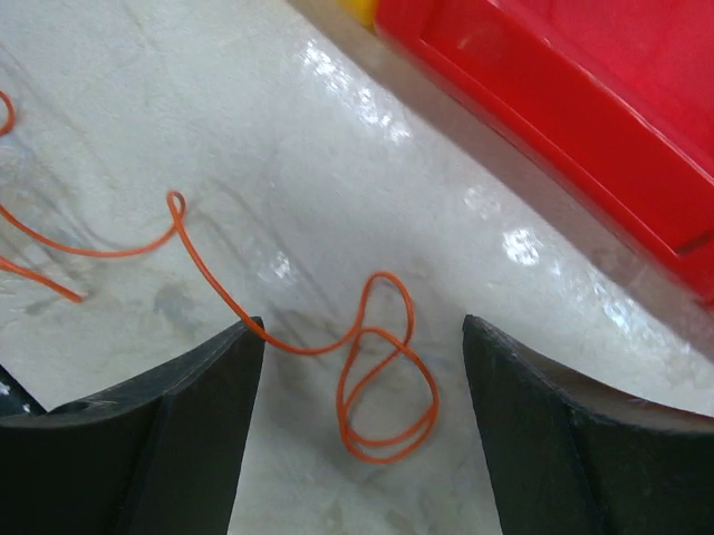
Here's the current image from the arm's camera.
depth at the spot at pixel <257, 159>: 16.0 cm
the spot at pixel <541, 78> range from camera: 10.6 cm
true distance the spot at pixel <541, 78> to the spot at pixel <79, 342>: 18.7 cm
d(the spot at pixel <311, 215>, the spot at pixel <257, 159>): 2.9 cm
camera-to-spot at pixel <79, 342> distance: 17.3 cm
